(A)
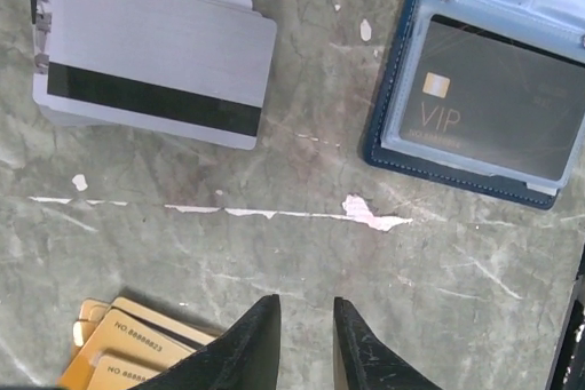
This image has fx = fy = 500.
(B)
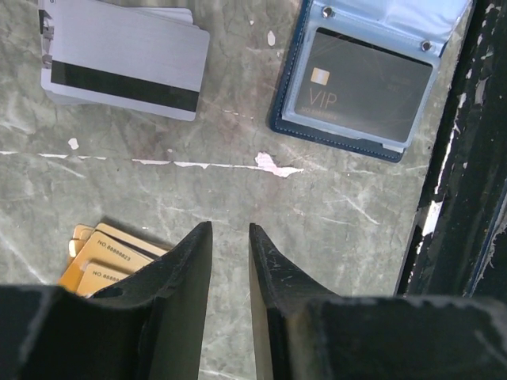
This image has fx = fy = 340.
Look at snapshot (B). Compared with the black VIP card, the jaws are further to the left in the image.
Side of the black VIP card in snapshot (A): right.
